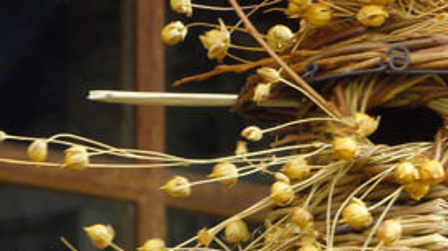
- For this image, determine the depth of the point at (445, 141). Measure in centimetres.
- Maybe 65.3 centimetres.
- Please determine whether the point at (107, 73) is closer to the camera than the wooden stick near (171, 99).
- no
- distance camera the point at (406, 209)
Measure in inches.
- About 25.6 inches from the camera.
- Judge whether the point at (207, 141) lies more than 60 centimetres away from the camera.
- yes
